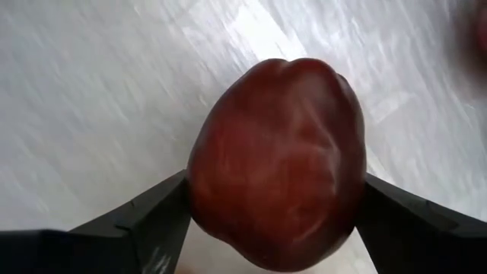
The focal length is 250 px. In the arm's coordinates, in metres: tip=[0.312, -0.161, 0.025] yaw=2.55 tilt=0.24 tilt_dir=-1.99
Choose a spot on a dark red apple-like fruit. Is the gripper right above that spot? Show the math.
Dark red apple-like fruit: at (278, 159)
Spot straight below the gripper: (269, 180)
Error right in the picture ≈ 0.001 m
Error up in the picture ≈ 0.016 m
Picture right, in the arm's axes = (cos(yaw), sin(yaw)) = (cos(2.55), sin(2.55)) = (-0.830, 0.558)
Picture up, in the arm's axes = (-sin(yaw), cos(yaw)) = (-0.558, -0.830)
Move = error right × picture right + error up × picture up = 0.001 × (-0.830, 0.558) + 0.016 × (-0.558, -0.830) = (-0.010, -0.013) m
New position = tip + move = (0.312, -0.161) + (-0.010, -0.013) = (0.302, -0.174) m
Distance to move = √((-0.010)² + (-0.013)²) = 0.016 m
Lined up (within 0.02 m)? 0.016 < 0.02, so yes
